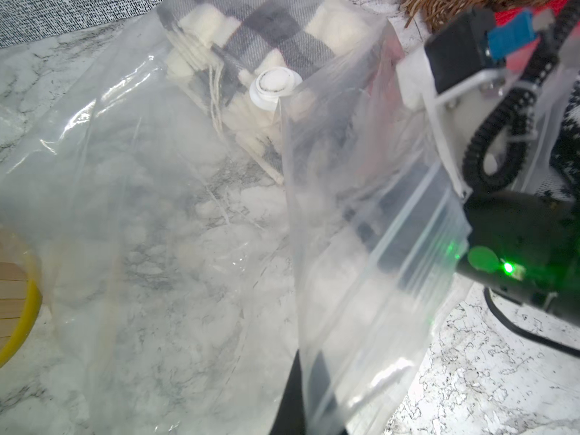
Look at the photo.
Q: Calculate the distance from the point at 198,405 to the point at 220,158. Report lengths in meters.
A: 0.249 m
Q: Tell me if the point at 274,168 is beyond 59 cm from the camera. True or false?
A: False
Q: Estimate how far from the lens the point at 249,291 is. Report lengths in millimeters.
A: 263 mm
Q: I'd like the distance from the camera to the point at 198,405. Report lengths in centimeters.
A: 24.5 cm
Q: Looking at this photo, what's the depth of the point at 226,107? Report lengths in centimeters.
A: 30.7 cm
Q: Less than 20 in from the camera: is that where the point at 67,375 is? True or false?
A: True
